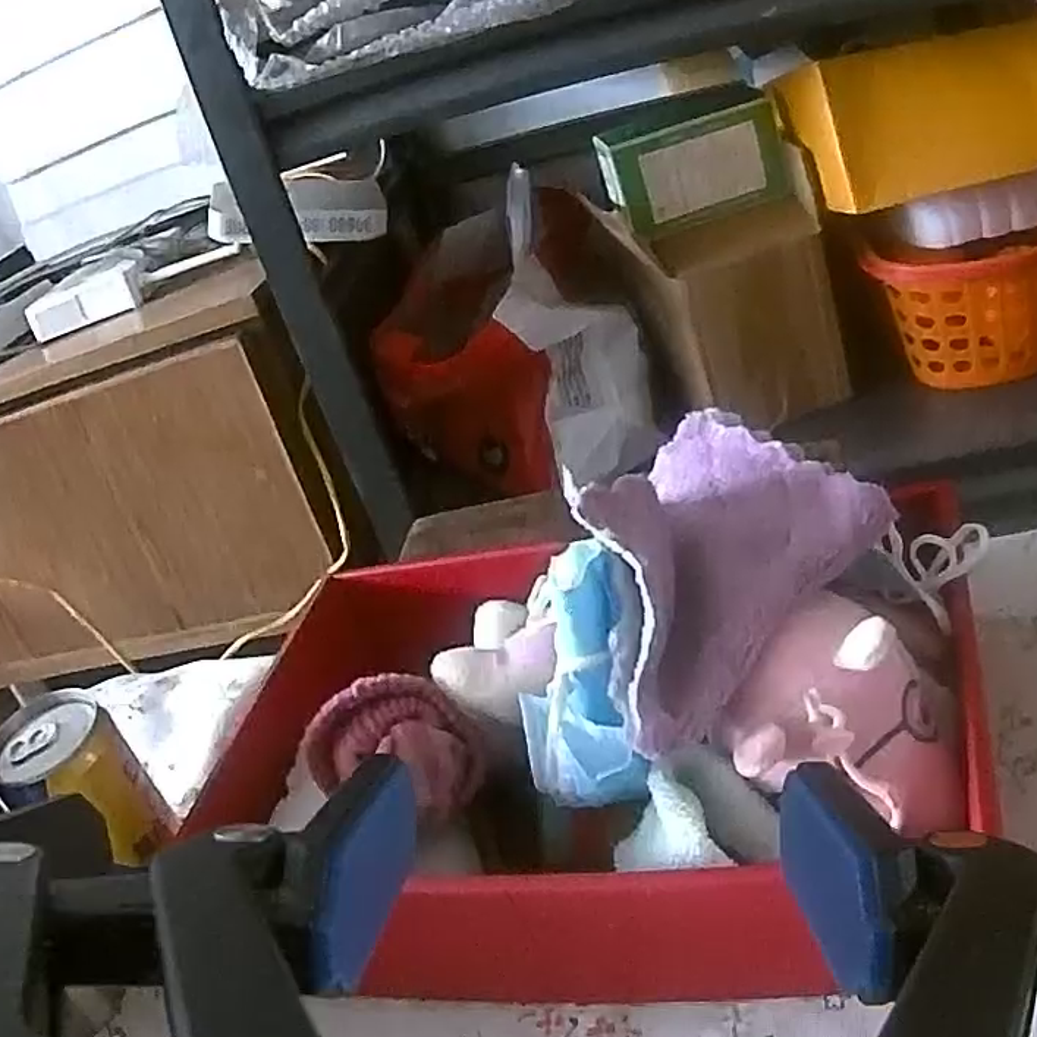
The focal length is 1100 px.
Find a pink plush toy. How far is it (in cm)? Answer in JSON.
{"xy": [835, 685], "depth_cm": 31.7}
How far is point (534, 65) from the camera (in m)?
0.637
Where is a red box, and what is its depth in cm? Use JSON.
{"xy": [704, 930], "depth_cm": 31.0}
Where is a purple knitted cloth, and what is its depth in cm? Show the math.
Position in the image: (729, 525)
Opposite edges: (605, 483), (774, 631)
Size in pixels = √((774 - 605)² + (631 - 483)²) = 225 px
Real size ≈ 7.1 cm
Distance = focal length × real size / size in pixels = 1100 × 7.1 / 225 = 34.7 cm
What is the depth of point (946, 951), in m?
0.072
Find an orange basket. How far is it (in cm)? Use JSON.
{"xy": [1006, 314], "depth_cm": 80.2}
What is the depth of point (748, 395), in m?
0.855
